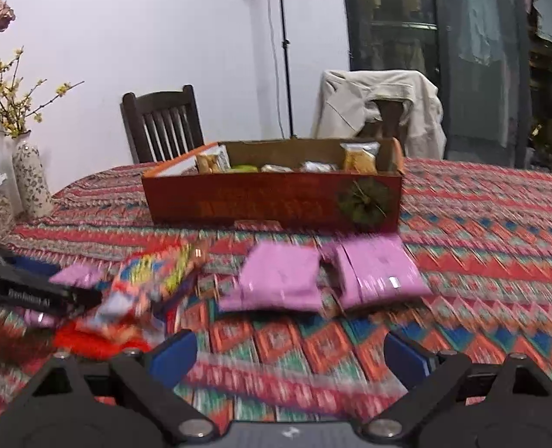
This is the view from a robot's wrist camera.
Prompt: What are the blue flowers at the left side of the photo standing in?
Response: The flowers are yellow, not blue, and they stand in a pale patterned vase.

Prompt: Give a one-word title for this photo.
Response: Tabletop

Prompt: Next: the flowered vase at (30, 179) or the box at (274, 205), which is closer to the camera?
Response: The box.

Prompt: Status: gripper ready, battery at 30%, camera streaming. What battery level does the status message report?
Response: 30%

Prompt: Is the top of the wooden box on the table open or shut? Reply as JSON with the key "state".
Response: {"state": "open"}

